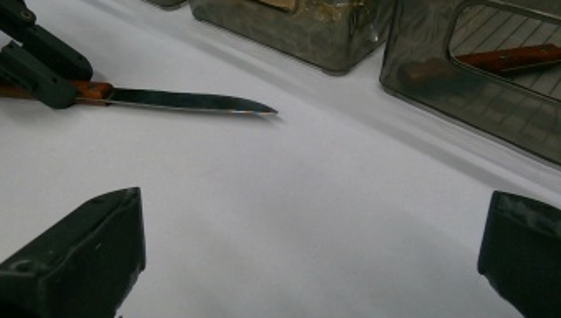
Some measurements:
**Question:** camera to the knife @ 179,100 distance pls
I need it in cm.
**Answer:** About 21.5 centimetres from the camera.

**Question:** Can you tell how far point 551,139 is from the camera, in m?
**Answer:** I'd estimate 0.166 metres.

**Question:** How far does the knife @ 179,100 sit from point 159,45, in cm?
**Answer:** 8.1 centimetres

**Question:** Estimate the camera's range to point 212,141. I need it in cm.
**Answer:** Estimated at 19.4 centimetres.

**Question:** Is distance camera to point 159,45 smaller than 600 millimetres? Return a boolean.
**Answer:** true

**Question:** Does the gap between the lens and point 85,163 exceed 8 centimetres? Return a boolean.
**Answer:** true

